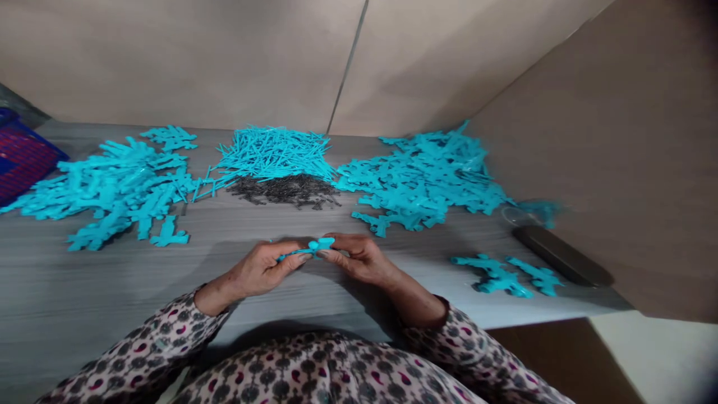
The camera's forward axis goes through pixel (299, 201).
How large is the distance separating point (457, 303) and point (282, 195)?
39.6cm

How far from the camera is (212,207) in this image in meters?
0.37

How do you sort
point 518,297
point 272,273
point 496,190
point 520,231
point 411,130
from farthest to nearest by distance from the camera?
point 411,130
point 496,190
point 520,231
point 518,297
point 272,273

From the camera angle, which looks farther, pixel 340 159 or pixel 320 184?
pixel 340 159

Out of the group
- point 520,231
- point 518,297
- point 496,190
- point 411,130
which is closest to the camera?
point 518,297

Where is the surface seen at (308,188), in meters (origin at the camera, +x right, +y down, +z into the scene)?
(0.022, -0.041, 0.407)

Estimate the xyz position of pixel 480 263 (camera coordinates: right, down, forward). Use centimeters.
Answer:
(33.2, 14.8, 31.9)

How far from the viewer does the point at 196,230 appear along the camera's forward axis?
1.085 feet

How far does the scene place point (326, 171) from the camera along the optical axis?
439 millimetres

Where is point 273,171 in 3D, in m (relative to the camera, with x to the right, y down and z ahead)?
(-0.063, -0.097, 0.423)

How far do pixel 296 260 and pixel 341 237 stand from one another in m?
0.07

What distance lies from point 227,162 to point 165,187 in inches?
5.98

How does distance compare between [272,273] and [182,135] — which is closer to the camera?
[272,273]

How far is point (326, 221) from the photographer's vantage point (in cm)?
35.9

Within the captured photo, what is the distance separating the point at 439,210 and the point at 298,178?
12.81 inches

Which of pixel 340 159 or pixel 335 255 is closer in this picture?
pixel 335 255

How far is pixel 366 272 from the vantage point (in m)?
0.21

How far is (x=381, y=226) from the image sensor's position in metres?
0.36

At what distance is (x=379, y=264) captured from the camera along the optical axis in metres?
0.22

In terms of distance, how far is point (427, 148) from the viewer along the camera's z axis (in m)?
0.51

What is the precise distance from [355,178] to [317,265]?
272mm

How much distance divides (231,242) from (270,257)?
13.8 centimetres

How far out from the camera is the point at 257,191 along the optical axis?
39.3 cm
